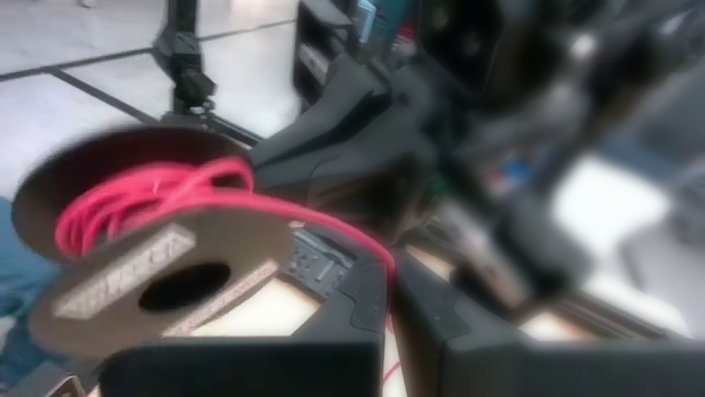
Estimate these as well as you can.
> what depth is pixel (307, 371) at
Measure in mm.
35 mm
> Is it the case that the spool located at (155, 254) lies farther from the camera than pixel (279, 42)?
nope
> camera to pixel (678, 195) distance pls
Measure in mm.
3014 mm
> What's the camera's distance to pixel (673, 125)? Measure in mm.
2258 mm
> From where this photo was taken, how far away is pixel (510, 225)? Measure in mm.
125 mm
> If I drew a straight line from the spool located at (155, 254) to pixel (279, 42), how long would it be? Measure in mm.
3640 mm
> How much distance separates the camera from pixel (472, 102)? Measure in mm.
142 mm
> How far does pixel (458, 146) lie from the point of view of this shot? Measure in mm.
149 mm
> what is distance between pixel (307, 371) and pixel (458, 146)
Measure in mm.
129 mm
